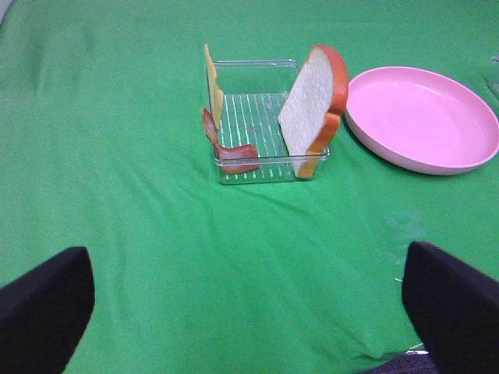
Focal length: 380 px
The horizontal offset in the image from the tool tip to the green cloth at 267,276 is 0.023 m right.
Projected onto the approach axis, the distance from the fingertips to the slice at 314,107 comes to 0.325 m.
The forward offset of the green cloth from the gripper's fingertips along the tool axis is 0.223 m.
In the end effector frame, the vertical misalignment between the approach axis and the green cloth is 0.167 m down.
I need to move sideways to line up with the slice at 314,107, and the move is 0.079 m right.
